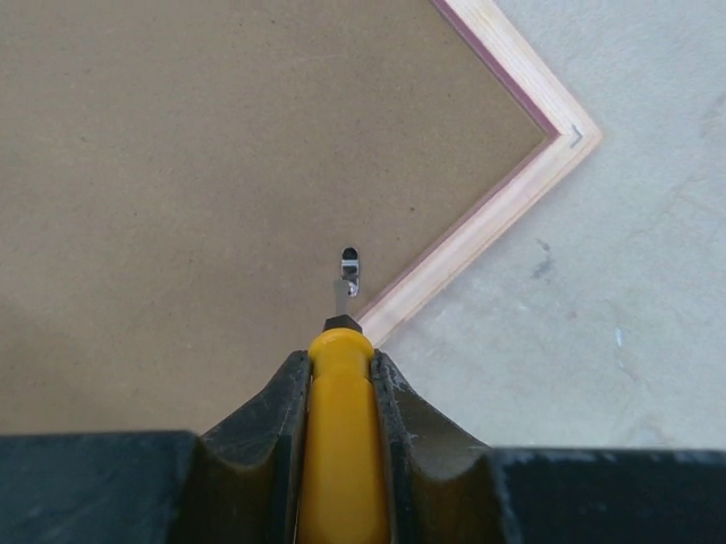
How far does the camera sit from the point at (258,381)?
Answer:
Depth: 23cm.
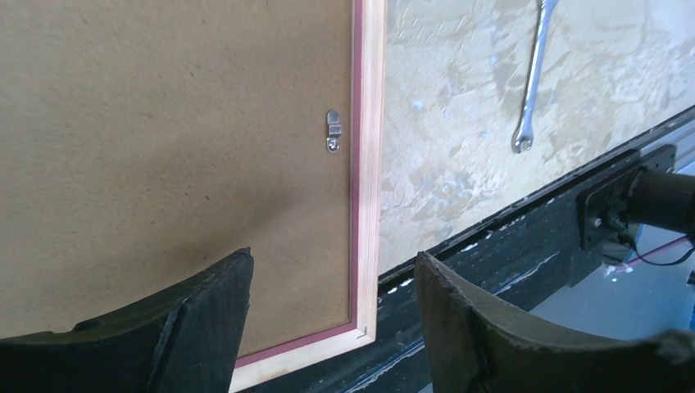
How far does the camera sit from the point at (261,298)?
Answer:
Depth: 19cm.
